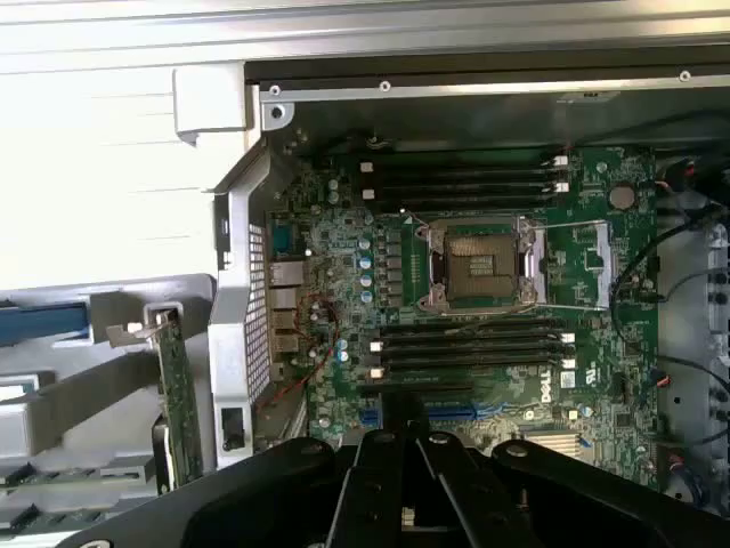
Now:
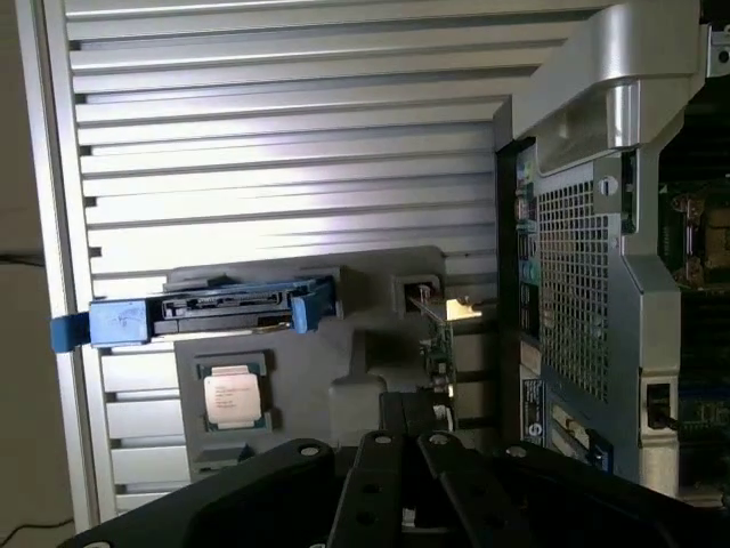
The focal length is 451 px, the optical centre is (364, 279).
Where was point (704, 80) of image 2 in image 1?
[260, 133]
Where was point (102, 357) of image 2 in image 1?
out of view
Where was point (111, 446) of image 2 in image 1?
out of view
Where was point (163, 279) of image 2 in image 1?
out of view
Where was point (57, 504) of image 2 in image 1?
out of view
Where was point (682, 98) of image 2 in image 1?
[241, 149]
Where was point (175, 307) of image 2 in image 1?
out of view
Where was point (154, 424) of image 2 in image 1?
out of view
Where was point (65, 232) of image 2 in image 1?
out of view
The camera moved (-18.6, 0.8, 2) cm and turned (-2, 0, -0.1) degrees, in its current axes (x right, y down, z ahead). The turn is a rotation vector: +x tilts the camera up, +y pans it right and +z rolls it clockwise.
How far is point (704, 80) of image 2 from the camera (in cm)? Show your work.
Same point in image 1: (260, 133)
Lens distortion: small
Corrected for the turn = (260, 133) rotated by (2, 0, 0.1) degrees = (259, 115)
Shift in x = 259 - 704 = -445 px
Pixels from centre = 259 - 364 = -105 px
Depth = (focal length * move right - pixels from centre * move ahead) / shift = (451 * (-18.6) - (-105) * 2) / (-445) = (-8388.6 - (-210)) / (-445) = -8178.6 / (-445) = 18.4 cm
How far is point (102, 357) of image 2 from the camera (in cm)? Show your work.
Same point in image 1: out of view, so can't triangulate
Depth by eye: about 35.7 cm
